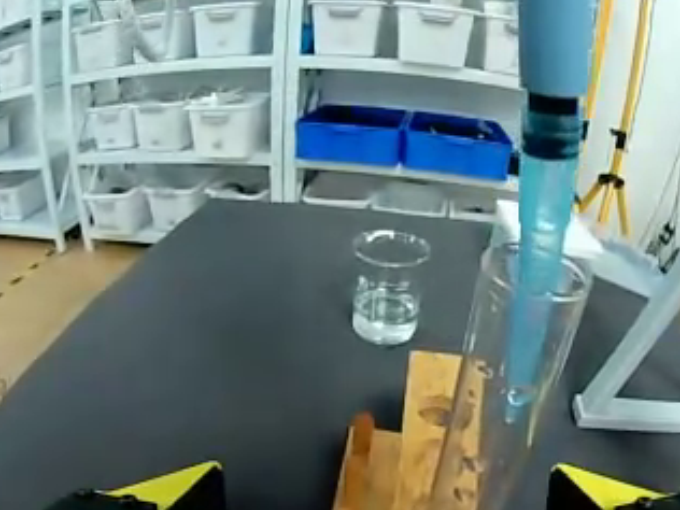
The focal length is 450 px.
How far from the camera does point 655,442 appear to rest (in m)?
0.27

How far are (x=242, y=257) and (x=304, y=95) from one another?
160.4 cm

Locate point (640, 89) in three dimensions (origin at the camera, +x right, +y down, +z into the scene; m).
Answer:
(1.482, -0.905, 1.839)

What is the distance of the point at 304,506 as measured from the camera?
0.24 meters

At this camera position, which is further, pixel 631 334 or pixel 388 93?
pixel 388 93

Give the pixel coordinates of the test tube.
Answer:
[478,431]

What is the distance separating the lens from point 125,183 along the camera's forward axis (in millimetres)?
2437

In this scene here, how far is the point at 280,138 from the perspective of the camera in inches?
72.10

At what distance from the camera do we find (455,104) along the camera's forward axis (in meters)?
2.15

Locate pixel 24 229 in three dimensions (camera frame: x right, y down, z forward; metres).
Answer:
(-1.964, -0.224, 2.328)

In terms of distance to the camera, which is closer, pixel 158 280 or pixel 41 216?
pixel 158 280

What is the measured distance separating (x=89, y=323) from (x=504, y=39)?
1.62m

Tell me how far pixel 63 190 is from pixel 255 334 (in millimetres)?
2518

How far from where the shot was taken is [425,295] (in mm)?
463

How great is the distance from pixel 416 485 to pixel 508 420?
0.10m

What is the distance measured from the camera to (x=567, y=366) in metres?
0.36

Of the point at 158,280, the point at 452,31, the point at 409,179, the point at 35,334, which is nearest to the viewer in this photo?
the point at 158,280

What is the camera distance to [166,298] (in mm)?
450
